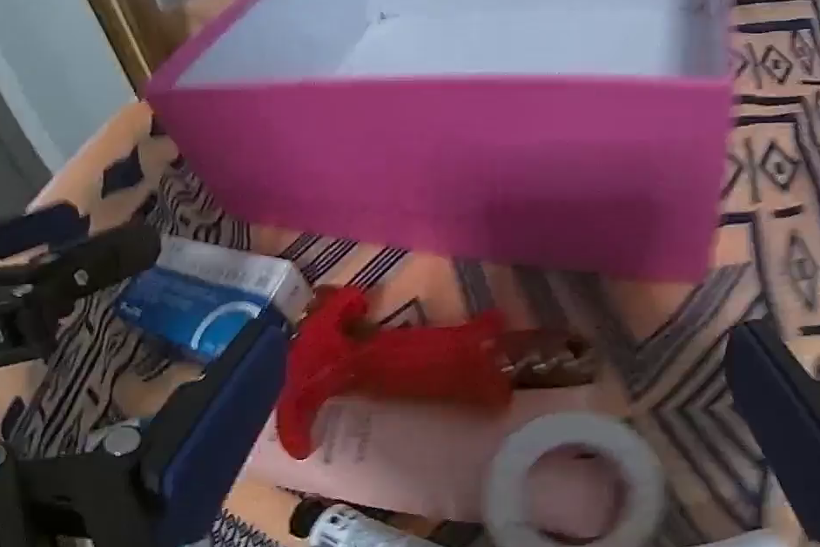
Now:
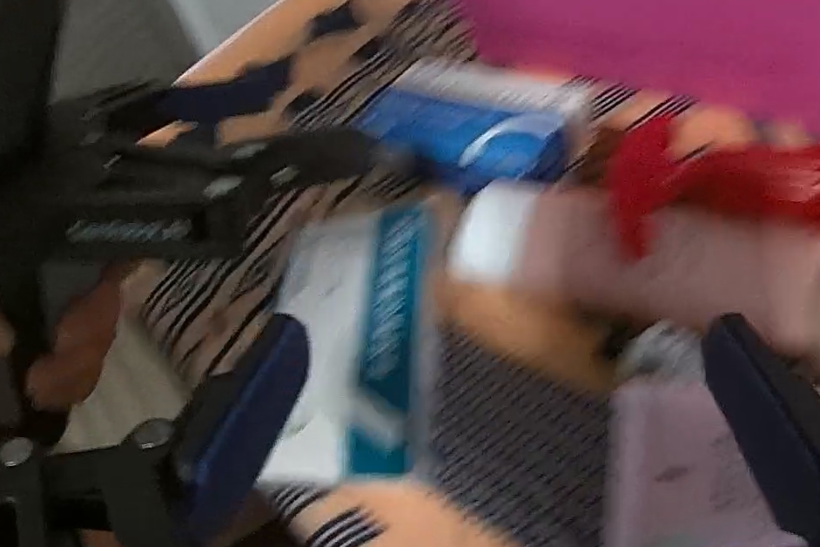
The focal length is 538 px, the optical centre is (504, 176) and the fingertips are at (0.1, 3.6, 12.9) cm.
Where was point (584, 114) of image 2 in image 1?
[297, 281]
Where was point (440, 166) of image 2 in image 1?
[179, 347]
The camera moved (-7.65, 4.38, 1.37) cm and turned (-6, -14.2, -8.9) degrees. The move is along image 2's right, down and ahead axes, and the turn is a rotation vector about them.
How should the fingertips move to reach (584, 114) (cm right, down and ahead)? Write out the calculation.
Same point in image 1: (297, 281)
Lens distortion: too large to triangulate
Depth ≈ 24.7 cm
Right of the camera = (x - centre x) * depth / focal length = (584 - 504) * 24.7 / 538 = 3.7 cm
Down from the camera = (y - centre y) * depth / focal length = (114 - 176) * 24.7 / 538 = -2.8 cm
Offset = (right, down, depth) - fingertips = (3.7, -2.8, 24.7) - (0.1, 3.6, 12.9) = (3.6, -6.4, 11.8) cm
Between the fingers? no
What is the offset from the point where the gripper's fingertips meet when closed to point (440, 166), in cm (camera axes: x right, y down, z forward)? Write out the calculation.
Same point in image 1: (179, 347)
Lens distortion: too large to triangulate
Depth ≈ 24.1 cm
Right of the camera = (x - centre x) * depth / focal length = (440 - 504) * 24.1 / 538 = -2.9 cm
Down from the camera = (y - centre y) * depth / focal length = (166 - 176) * 24.1 / 538 = -0.4 cm
Offset = (right, down, depth) - fingertips = (-2.9, -0.4, 24.1) - (0.1, 3.6, 12.9) = (-3.0, -4.0, 11.2) cm
Between the fingers? no
